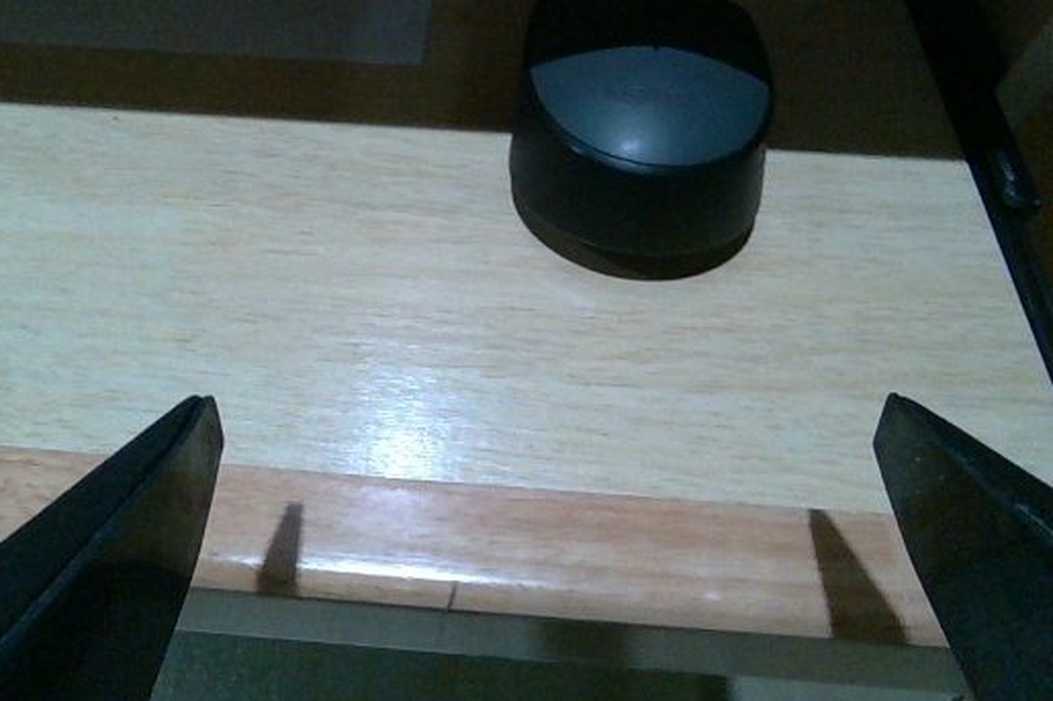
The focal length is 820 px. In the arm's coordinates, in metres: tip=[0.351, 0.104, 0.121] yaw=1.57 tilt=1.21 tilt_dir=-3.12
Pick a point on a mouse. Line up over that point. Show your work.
Mouse: at (643, 127)
Going straight down, the gripper lands at: (525, 536)
Offset right in the image ≈ 0.027 m
Offset up in the image ≈ 0.082 m
Image right, in the arm's axes = (cos(yaw), sin(yaw)) = (cos(1.57), sin(1.57)) = (0.001, 1.000)
Image up, in the arm's axes = (-sin(yaw), cos(yaw)) = (-1.000, 0.001)
Move = offset right × image right + offset up × image up = 0.027 × (0.001, 1.000) + 0.082 × (-1.000, 0.001) = (-0.082, 0.027) m
New position = tip + move = (0.351, 0.104) + (-0.082, 0.027) = (0.269, 0.131) m
Length of the move = √((-0.082)² + 0.027²) = 0.086 m
Lined up before moving (within 0.02 m)? 0.086 ≥ 0.02, so no
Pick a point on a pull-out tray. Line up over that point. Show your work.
Pull-out tray: at (219, 270)
Going straight down, the gripper lands at: (525, 536)
Offset right in the image ≈ -0.068 m
Offset up in the image ≈ 0.066 m
Image right, in the arm's axes = (cos(yaw), sin(yaw)) = (cos(1.57), sin(1.57)) = (0.001, 1.000)
Image up, in the arm's axes = (-sin(yaw), cos(yaw)) = (-1.000, 0.001)
Move = offset right × image right + offset up × image up = -0.068 × (0.001, 1.000) + 0.066 × (-1.000, 0.001) = (-0.066, -0.068) m
New position = tip + move = (0.351, 0.104) + (-0.066, -0.068) = (0.285, 0.036) m
Length of the move = √((-0.066)² + (-0.068)²) = 0.095 m
Lined up before moving (within 0.02 m)? 0.095 ≥ 0.02, so no
